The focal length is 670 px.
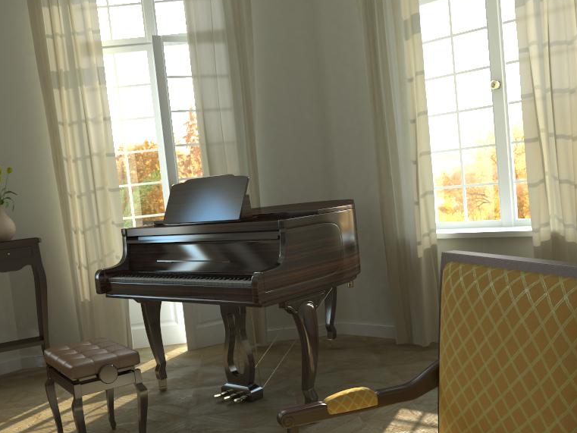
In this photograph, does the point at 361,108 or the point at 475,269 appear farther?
the point at 361,108

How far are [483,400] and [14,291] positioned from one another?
4867 millimetres

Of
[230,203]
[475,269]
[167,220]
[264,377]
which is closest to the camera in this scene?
[475,269]

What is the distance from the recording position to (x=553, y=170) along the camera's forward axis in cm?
442

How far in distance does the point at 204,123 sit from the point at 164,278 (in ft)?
5.93

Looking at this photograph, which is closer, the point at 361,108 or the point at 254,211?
the point at 254,211

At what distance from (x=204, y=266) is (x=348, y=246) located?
866 millimetres

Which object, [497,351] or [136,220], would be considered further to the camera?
[136,220]

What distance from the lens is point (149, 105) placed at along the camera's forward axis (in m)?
6.01

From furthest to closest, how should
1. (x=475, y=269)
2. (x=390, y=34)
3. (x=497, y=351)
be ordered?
(x=390, y=34) > (x=475, y=269) > (x=497, y=351)

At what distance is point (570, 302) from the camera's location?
147 cm

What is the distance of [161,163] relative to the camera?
19.7ft

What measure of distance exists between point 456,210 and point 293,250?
224 centimetres

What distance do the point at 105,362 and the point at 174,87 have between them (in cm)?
304

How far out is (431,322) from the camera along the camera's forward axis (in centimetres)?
503

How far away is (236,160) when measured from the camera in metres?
5.61

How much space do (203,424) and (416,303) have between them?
2002mm

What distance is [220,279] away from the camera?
148 inches

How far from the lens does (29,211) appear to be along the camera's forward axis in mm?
5669

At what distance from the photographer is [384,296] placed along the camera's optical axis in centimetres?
555

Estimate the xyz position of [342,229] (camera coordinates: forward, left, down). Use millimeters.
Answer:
(3921, -313, 76)

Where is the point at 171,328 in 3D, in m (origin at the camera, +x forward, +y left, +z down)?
(6.08, 1.07, 1.02)

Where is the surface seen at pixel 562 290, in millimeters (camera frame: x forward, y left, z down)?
(1503, -609, 164)
